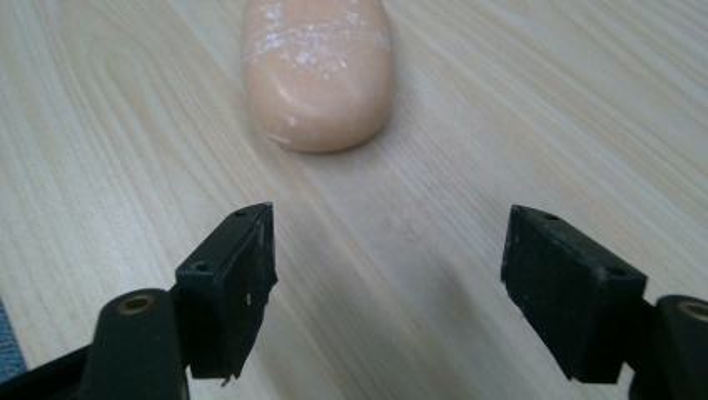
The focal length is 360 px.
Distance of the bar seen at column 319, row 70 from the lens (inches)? 4.9 in.
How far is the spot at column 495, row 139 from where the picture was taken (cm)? 14.8 cm.
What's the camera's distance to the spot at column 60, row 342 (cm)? 11.9 cm.
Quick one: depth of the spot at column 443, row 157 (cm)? 14.4 cm.
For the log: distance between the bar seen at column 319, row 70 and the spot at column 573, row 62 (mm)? 118 mm.
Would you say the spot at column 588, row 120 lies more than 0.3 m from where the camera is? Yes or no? No.
